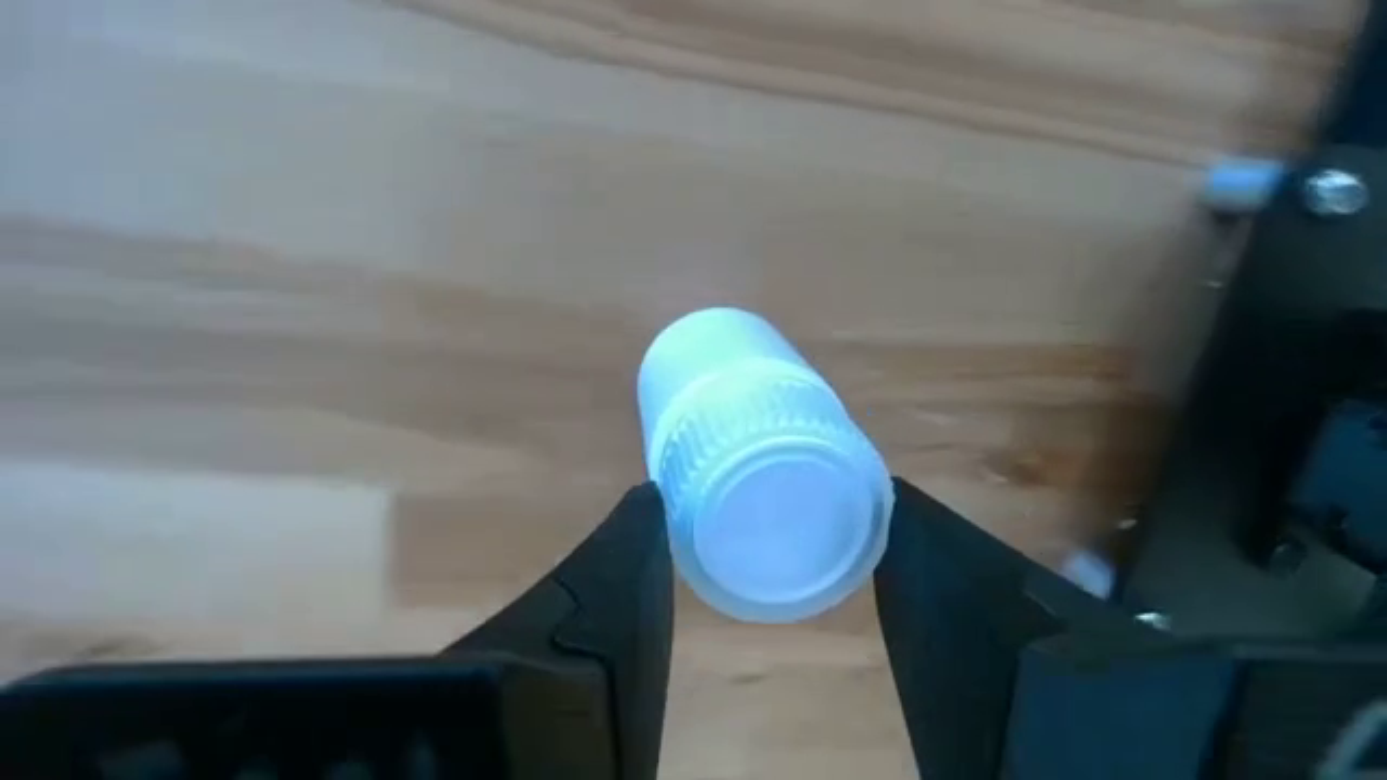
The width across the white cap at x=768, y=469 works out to 2.9 centimeters.
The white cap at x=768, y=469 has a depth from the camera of 9.3 centimeters.
